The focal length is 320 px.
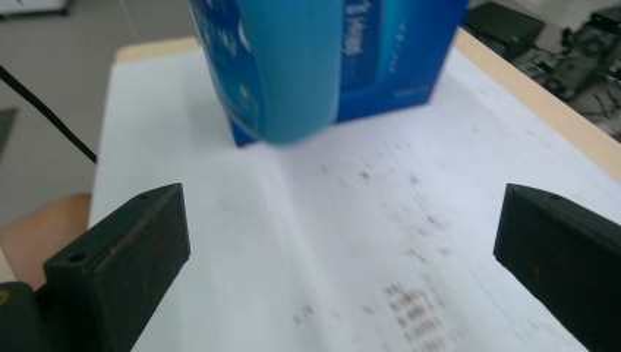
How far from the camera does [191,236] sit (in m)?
0.28

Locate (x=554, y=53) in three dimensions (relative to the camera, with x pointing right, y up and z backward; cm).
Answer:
(123.1, 61.4, -159.2)

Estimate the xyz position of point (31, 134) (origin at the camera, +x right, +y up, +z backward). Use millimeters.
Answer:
(-629, 93, -713)

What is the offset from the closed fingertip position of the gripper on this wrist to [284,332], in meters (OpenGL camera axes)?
(-0.027, -0.106, -0.115)

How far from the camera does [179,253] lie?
0.09 metres

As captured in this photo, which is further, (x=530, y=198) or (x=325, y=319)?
(x=325, y=319)

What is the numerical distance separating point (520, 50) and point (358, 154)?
1.68 meters

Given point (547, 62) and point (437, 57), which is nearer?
point (437, 57)

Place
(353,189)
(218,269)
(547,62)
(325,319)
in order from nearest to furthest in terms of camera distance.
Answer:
1. (325,319)
2. (218,269)
3. (353,189)
4. (547,62)

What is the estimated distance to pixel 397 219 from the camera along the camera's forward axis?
29.1 centimetres

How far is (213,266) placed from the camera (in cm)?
25.9

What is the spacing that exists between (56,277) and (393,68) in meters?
0.34

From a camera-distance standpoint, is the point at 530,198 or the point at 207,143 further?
the point at 207,143

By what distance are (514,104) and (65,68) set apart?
1075 millimetres

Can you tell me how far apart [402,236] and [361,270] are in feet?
0.16

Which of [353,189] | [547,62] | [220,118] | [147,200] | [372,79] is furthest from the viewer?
[547,62]

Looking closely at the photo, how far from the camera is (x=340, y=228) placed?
28.4cm

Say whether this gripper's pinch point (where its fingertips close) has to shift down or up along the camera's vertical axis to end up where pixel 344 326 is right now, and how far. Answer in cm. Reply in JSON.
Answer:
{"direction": "down", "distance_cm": 10.3}

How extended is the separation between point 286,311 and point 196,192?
0.14 metres

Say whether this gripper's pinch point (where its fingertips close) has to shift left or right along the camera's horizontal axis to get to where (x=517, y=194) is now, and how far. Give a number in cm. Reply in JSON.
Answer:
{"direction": "right", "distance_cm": 4.7}

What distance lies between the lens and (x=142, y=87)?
1.376 feet

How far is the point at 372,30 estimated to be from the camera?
29.5 cm

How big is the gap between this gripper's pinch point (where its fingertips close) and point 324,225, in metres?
0.18

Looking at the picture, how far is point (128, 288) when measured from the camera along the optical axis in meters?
0.07

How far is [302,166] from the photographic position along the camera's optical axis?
330 mm

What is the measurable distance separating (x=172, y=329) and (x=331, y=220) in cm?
15.1

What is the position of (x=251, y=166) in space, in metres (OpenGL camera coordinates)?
(-0.061, 0.009, -0.329)
